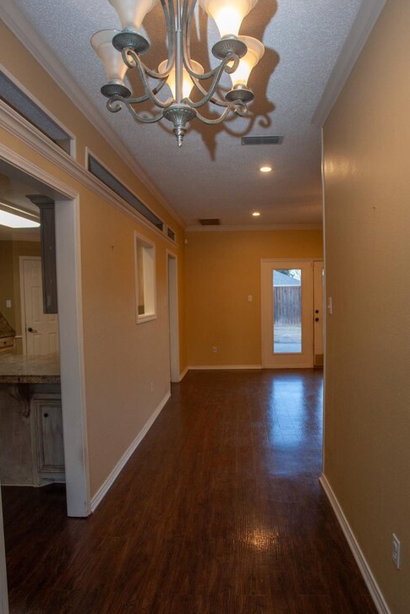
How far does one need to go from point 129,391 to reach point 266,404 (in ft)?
6.60

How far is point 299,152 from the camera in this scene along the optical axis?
3.45 m

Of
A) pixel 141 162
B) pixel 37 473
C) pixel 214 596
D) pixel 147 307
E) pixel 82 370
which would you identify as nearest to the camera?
pixel 214 596

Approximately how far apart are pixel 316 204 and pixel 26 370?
4.34m

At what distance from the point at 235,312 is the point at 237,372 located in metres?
1.15

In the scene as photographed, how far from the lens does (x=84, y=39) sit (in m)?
1.96

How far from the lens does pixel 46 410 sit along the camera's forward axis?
2827 mm

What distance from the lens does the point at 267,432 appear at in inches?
150

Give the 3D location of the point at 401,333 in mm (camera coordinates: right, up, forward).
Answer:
(751, -102, 1405)

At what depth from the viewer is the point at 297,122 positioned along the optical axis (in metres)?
2.88

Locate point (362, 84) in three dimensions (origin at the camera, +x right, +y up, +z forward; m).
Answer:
(0.78, 1.09, 1.87)

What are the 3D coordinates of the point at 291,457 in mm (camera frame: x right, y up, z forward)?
(758, -1321, 3215)

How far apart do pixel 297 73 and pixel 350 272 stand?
1225 mm

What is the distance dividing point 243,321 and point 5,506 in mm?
5079

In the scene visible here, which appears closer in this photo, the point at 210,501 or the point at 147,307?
the point at 210,501

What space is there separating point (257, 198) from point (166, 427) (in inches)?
124

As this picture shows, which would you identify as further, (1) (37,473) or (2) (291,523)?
(1) (37,473)

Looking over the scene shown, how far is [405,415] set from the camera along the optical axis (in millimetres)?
1362

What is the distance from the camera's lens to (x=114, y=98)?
55.8 inches

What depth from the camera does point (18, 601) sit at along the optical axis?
5.72 feet

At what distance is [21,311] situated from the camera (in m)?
6.52

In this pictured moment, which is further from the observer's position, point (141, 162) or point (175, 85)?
point (141, 162)

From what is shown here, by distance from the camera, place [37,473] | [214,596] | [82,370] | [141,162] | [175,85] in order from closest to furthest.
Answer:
[175,85], [214,596], [82,370], [37,473], [141,162]
